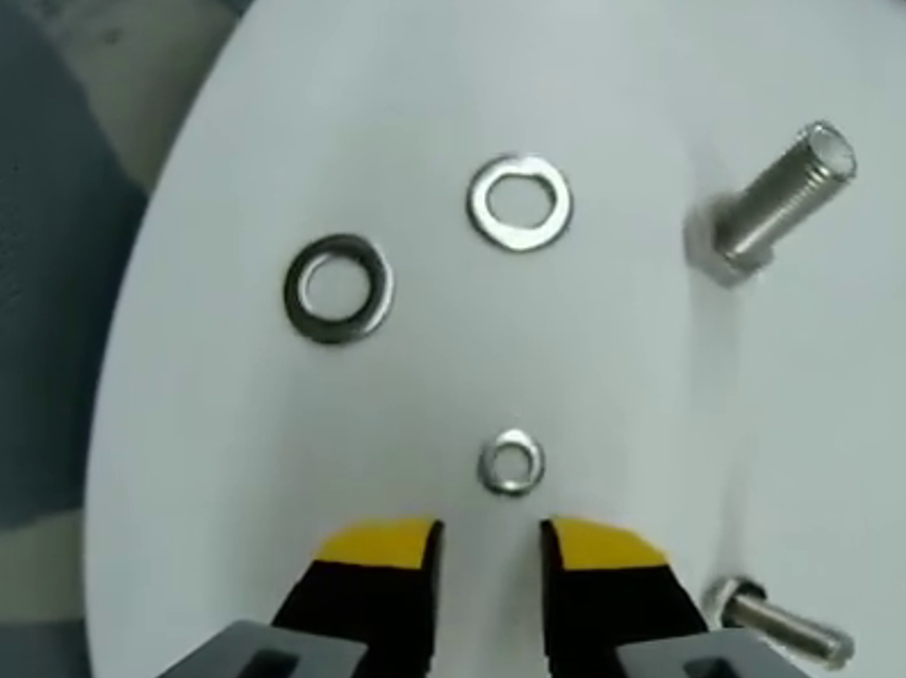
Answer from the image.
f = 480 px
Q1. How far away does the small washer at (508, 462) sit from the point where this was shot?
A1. 13 centimeters

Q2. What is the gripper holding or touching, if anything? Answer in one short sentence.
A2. The gripper is open and isn't holding anything.

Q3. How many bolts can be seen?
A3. Two bolts

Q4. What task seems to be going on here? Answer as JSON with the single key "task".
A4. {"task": "picking up small metal hardware from a white surface"}

